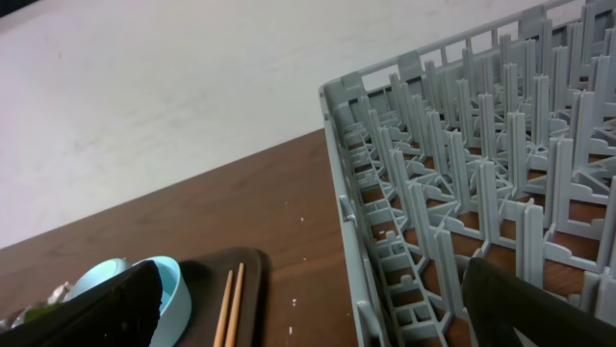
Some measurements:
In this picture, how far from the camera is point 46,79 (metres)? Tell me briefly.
Around 0.536 m.

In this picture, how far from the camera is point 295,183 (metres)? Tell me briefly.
Around 0.478 m.

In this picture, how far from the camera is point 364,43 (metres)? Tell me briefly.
Around 0.543 m.

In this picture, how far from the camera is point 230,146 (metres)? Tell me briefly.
Around 0.617 m.

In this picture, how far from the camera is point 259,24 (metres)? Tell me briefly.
Around 0.518 m.

